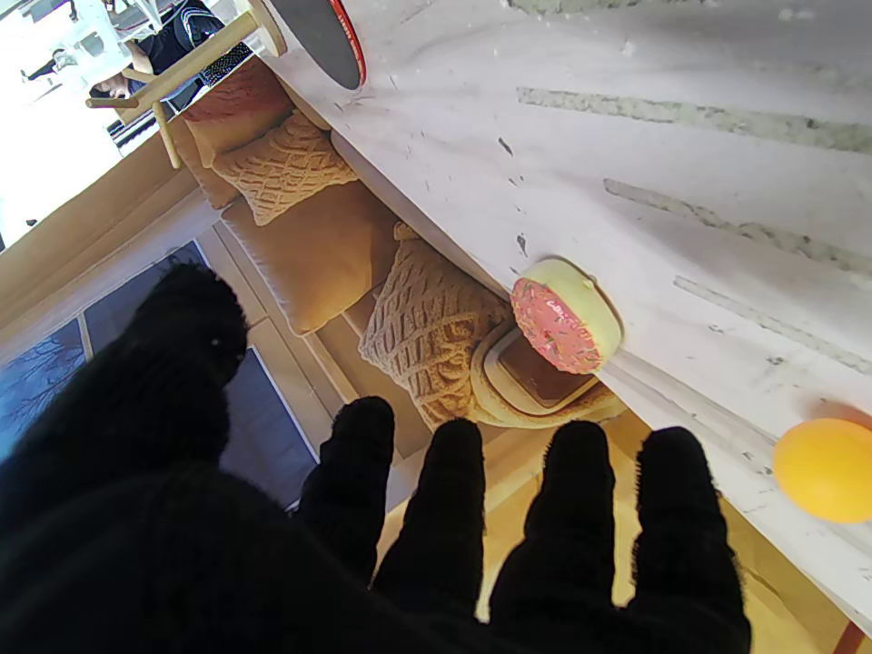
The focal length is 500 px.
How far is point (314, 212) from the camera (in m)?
0.755
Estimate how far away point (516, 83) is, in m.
0.230
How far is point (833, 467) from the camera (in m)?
0.183
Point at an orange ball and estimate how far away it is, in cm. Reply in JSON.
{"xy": [836, 469], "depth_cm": 18.3}
